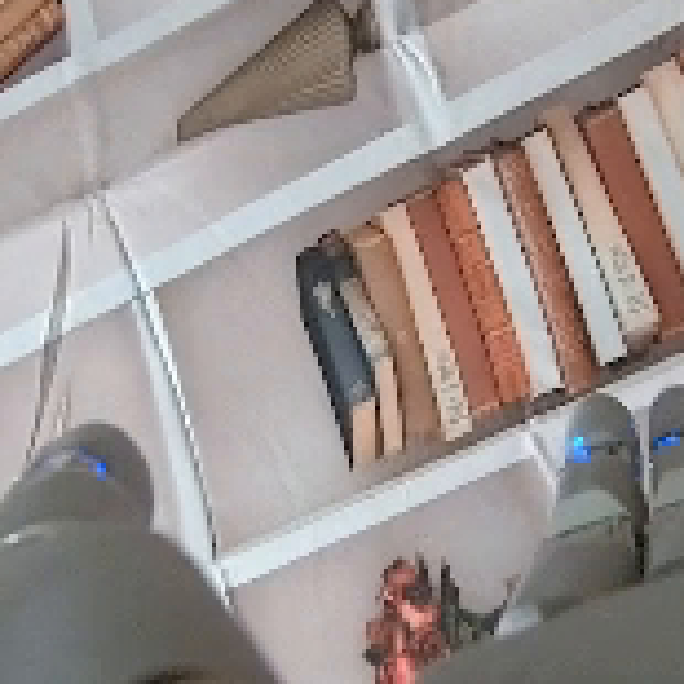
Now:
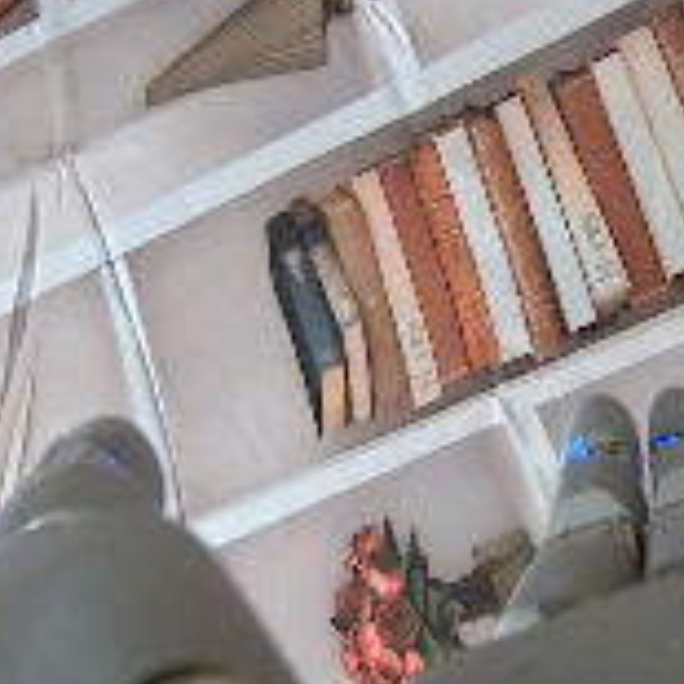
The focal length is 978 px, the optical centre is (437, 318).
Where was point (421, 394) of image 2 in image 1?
[451, 429]
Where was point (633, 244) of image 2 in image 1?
[662, 280]
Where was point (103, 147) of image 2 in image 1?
[134, 183]
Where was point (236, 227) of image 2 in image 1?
[264, 261]
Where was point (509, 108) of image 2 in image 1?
[536, 142]
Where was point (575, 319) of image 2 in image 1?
[605, 354]
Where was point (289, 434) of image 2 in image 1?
[320, 468]
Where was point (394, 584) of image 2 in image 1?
[428, 616]
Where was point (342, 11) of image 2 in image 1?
[369, 46]
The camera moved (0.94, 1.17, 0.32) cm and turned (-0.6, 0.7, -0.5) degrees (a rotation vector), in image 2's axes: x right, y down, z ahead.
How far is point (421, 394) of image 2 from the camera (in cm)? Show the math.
In image 1: (451, 429)
Lens distortion: small, but non-square pixels can throw off triangulation
Depth by eye ≈ 50.4 cm
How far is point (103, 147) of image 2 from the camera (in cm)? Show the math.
In image 1: (134, 183)
Lens distortion: small, but non-square pixels can throw off triangulation
Depth by eye ≈ 57.9 cm
